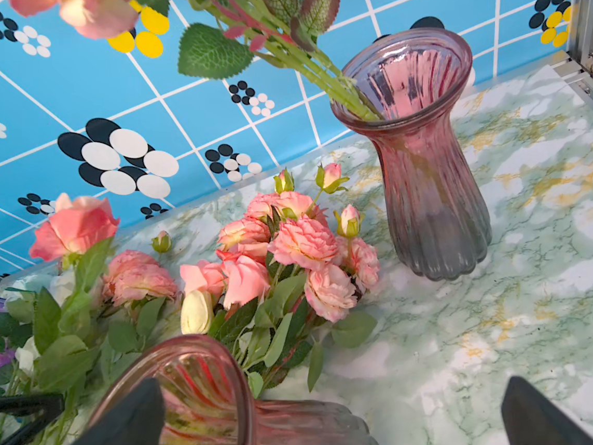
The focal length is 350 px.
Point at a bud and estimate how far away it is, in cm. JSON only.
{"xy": [160, 243], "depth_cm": 54.4}
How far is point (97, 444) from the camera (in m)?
0.08
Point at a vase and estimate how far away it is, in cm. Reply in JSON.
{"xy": [409, 72], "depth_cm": 26.6}
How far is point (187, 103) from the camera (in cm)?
53.7
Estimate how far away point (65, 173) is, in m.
0.59
